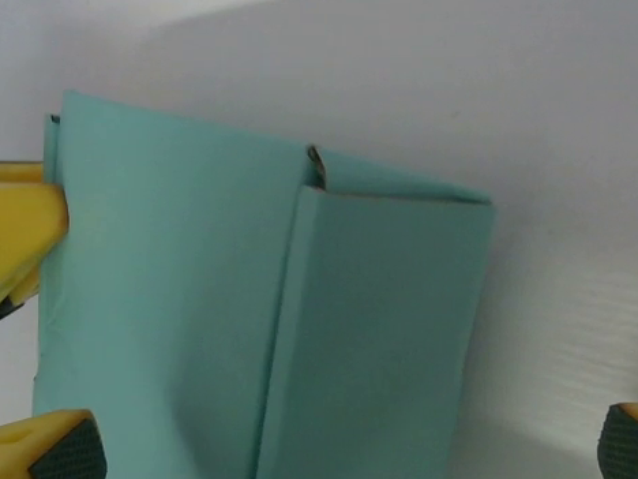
Estimate the true distance between the point at (145,214) and the point at (595,153). In centimeters, please.
Answer:
9.8 centimetres
Find the depth of the point at (578,6). In centimeters, please.
Answer:
10.0 centimetres
How far away from the viewer does the point at (595,153) sit (centimeters)?
Answer:
10.0 centimetres
Has the point at (145,214) got more than 6 centimetres of space between it and the camera? True or false?
Answer:
true
What's the z-distance of the point at (524,7) from the camera (centimeters)?
Answer:
10.7 centimetres
Any idea how far the point at (578,6) is from the point at (563,75) (centimeters)?
Answer:
1.3 centimetres
